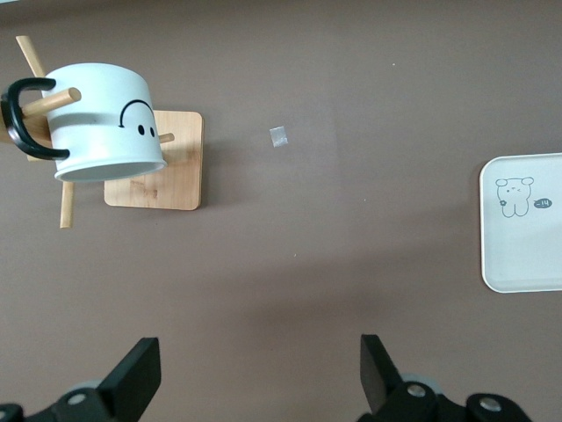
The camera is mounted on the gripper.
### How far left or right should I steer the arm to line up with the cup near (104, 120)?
Roughly 13.9 cm to the left.

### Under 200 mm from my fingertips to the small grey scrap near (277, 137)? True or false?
false

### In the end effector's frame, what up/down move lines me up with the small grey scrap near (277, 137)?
It's 15.3 cm up.

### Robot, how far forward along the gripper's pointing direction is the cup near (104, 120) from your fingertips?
It's 12.9 cm.

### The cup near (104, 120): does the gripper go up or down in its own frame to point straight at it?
The gripper should go up.

